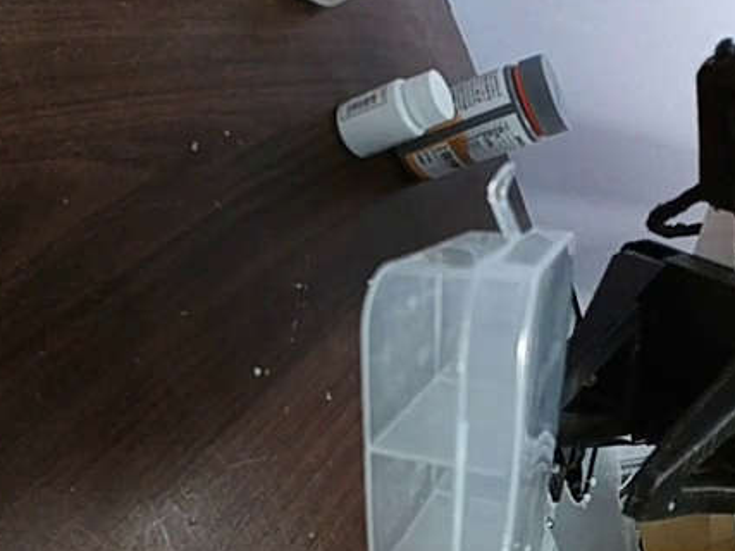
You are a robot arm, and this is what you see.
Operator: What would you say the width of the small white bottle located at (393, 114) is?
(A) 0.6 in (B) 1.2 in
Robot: (B)
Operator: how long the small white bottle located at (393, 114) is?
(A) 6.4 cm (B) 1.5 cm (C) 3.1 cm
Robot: (A)
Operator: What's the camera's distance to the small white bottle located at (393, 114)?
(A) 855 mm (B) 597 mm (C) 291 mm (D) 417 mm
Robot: (C)
